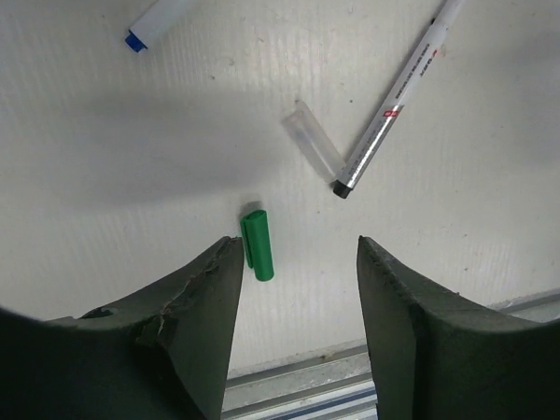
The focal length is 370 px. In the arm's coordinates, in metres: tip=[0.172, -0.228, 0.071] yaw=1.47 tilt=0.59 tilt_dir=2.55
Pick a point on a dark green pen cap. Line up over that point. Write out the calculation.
Dark green pen cap: pixel (254, 224)
Going straight down, the gripper lands at: (269, 196)
Error right in the image ≈ -0.010 m
Error up in the image ≈ -0.012 m
Image right, in the arm's axes = (cos(yaw), sin(yaw)) = (cos(1.47), sin(1.47)) = (0.101, 0.995)
Image up, in the arm's axes = (-sin(yaw), cos(yaw)) = (-0.995, 0.101)
Move = error right × image right + error up × image up = -0.010 × (0.101, 0.995) + (-0.012) × (-0.995, 0.101) = (0.011, -0.011) m
Goal = tip + move = (0.172, -0.228) + (0.011, -0.011) = (0.183, -0.239) m
Distance to move = √(0.011² + (-0.011)²) = 0.016 m
Lined up before the move (within 0.02 m)? 0.016 < 0.02, so yes
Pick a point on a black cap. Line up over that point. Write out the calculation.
Black cap: pixel (341, 190)
Going straight down, the gripper lands at: (269, 196)
Error right in the image ≈ 0.039 m
Error up in the image ≈ 0.003 m
Image right, in the arm's axes = (cos(yaw), sin(yaw)) = (cos(1.47), sin(1.47)) = (0.101, 0.995)
Image up, in the arm's axes = (-sin(yaw), cos(yaw)) = (-0.995, 0.101)
Move = error right × image right + error up × image up = 0.039 × (0.101, 0.995) + 0.003 × (-0.995, 0.101) = (0.001, 0.039) m
Goal = tip + move = (0.172, -0.228) + (0.001, 0.039) = (0.173, -0.189) m
Distance to move = √(0.001² + 0.039²) = 0.039 m
Lined up before the move (within 0.02 m)? 0.039 ≥ 0.02, so no
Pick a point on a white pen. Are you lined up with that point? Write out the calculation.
White pen: pixel (434, 37)
Going straight down, the gripper lands at: (269, 196)
Error right in the image ≈ 0.085 m
Error up in the image ≈ 0.081 m
Image right, in the arm's axes = (cos(yaw), sin(yaw)) = (cos(1.47), sin(1.47)) = (0.101, 0.995)
Image up, in the arm's axes = (-sin(yaw), cos(yaw)) = (-0.995, 0.101)
Move = error right × image right + error up × image up = 0.085 × (0.101, 0.995) + 0.081 × (-0.995, 0.101) = (-0.072, 0.093) m
Goal = tip + move = (0.172, -0.228) + (-0.072, 0.093) = (0.100, -0.135) m
Distance to move = √((-0.072)² + 0.093²) = 0.118 m
Lined up (within 0.02 m)? 0.118 ≥ 0.02, so no
